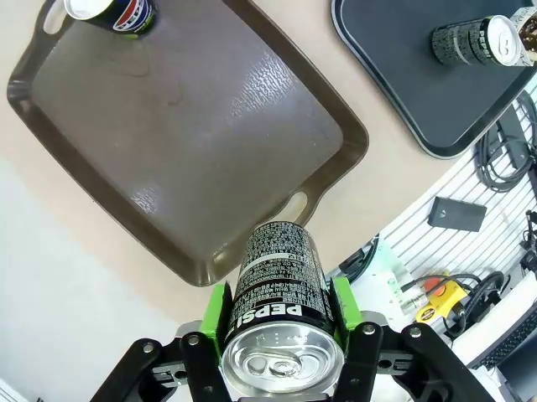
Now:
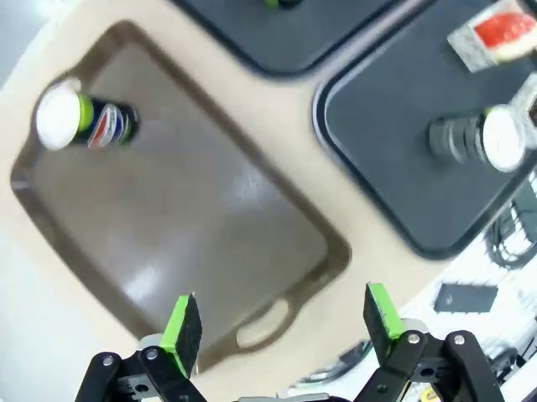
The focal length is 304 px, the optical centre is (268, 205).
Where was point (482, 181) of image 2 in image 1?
[478, 90]
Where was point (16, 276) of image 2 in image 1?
[6, 205]
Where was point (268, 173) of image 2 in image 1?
[288, 63]
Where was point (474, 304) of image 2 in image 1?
[465, 222]
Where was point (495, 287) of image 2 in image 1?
[484, 206]
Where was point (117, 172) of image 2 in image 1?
[130, 67]
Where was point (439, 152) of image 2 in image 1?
[443, 55]
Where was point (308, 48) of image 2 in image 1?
out of view
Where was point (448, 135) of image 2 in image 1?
[452, 36]
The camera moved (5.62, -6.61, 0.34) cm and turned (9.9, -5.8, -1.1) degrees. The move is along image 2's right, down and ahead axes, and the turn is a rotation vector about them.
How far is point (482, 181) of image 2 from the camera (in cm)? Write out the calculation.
Same point in image 1: (478, 90)
Lens distortion: too large to triangulate
Estimated depth ≈ 31.2 cm
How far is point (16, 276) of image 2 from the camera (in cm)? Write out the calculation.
Same point in image 1: (6, 205)
Lens distortion: too large to triangulate
Estimated depth ≈ 37.8 cm
